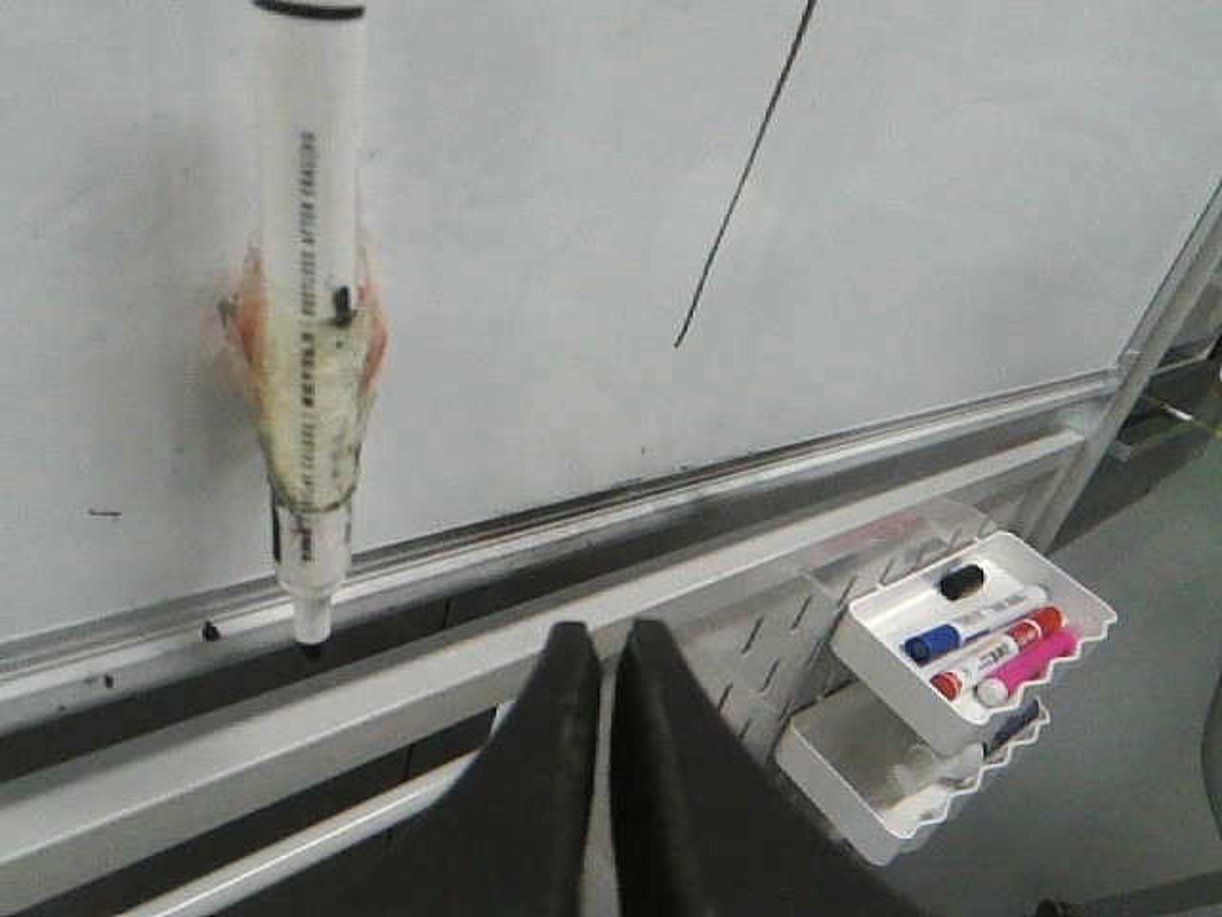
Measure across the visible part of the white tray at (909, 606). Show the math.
Actual size ≈ 9.4 cm
Edge pixels: (923, 570), (1028, 696)
Size in the image = √((1028 - 923)² + (696 - 570)²) = 164 px
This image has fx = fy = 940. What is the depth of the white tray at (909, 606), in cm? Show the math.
Depth = focal length × actual size / size in the image = 940 × 9.4 / 164 = 53.9 cm
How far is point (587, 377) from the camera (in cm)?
24.5
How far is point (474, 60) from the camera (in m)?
0.176
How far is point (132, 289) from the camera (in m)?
0.156
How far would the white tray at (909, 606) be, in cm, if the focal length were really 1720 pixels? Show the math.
Depth = focal length × actual size / size in the image = 1720 × 9.4 / 164 = 98.6 cm
